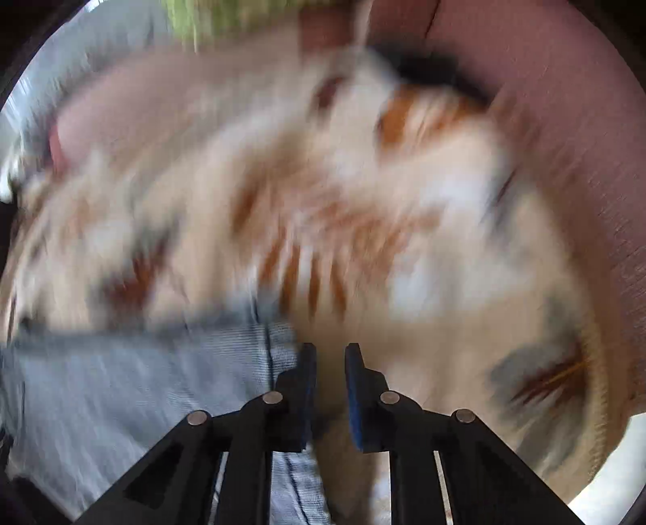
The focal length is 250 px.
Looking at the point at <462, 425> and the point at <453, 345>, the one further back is the point at <453, 345>.
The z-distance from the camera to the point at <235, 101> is 246 mm.
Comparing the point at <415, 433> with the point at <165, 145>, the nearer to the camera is the point at <415, 433>.
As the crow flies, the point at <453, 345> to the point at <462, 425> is 74 mm.
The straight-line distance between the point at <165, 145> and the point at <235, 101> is 108 mm.
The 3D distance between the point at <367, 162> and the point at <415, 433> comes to 193 mm.
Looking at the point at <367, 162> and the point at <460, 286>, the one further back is the point at <367, 162>.
